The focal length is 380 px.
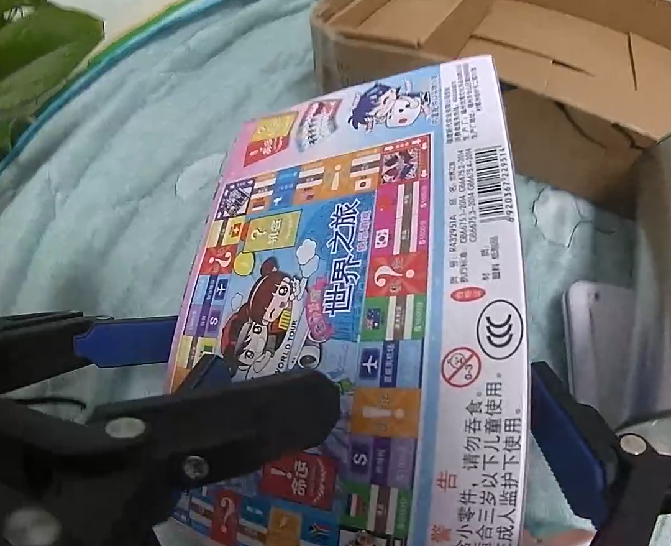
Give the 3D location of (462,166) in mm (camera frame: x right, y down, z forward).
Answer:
(39, -33, 111)

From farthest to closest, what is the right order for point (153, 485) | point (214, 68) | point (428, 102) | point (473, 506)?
point (214, 68) → point (428, 102) → point (473, 506) → point (153, 485)

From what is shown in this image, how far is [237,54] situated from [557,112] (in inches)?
12.41

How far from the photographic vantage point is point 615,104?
235 mm

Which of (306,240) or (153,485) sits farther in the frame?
(306,240)

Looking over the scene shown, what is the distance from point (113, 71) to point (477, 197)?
16.36 inches

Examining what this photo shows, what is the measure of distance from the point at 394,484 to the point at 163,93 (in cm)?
38.1

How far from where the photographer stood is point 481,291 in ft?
0.309

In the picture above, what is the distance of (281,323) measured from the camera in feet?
0.403

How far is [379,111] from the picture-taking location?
0.139 meters

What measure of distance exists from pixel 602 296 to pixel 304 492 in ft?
0.531

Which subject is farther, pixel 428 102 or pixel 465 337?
pixel 428 102

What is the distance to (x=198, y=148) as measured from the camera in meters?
0.274

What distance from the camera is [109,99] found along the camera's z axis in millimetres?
312

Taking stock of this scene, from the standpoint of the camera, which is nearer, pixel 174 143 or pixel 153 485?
pixel 153 485

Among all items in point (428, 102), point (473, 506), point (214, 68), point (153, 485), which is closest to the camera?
point (153, 485)

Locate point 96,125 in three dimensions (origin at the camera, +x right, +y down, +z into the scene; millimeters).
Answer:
(-236, -137, 298)

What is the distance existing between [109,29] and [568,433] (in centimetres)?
84.6

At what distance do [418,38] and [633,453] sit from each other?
9.46 inches

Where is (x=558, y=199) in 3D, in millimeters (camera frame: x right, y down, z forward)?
(139, -45, 208)

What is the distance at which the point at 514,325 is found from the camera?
0.087 m

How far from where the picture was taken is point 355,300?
113mm

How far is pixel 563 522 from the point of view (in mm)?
124
